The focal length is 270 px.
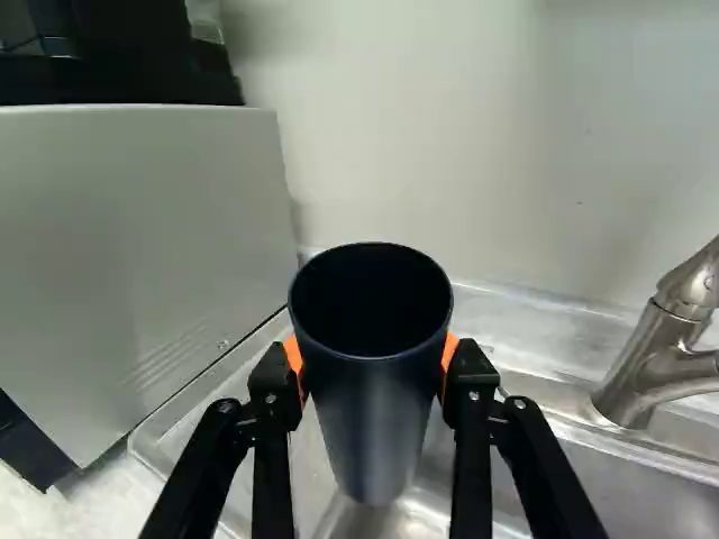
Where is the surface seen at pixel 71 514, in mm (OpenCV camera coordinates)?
(-275, 217, 231)

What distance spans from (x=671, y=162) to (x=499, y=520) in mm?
404

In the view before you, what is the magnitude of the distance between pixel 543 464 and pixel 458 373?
41mm

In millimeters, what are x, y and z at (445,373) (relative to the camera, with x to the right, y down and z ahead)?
(36, 44, 128)

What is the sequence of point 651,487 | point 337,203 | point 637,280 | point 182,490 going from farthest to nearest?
point 337,203
point 637,280
point 651,487
point 182,490

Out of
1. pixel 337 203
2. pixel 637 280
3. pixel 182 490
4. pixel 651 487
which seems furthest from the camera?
pixel 337 203

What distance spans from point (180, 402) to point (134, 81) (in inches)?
13.31

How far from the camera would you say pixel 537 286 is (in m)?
0.392

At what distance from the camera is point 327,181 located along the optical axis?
45.7cm

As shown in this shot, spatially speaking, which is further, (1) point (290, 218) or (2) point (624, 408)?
(1) point (290, 218)

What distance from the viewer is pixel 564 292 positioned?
380 mm

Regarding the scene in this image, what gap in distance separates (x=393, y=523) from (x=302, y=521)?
0.082 metres

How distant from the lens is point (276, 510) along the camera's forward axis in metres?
0.083

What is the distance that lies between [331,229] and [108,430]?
15.28 inches

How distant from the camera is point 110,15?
21.5 centimetres

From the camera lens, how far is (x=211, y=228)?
0.314 m

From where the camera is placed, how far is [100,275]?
0.229 m

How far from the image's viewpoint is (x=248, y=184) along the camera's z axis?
0.348m

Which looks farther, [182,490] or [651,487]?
[651,487]

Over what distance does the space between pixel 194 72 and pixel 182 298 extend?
251 mm

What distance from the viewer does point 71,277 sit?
0.211 meters

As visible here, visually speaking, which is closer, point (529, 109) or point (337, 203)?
point (529, 109)

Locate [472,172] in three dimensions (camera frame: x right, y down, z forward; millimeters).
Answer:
(139, -146, 360)
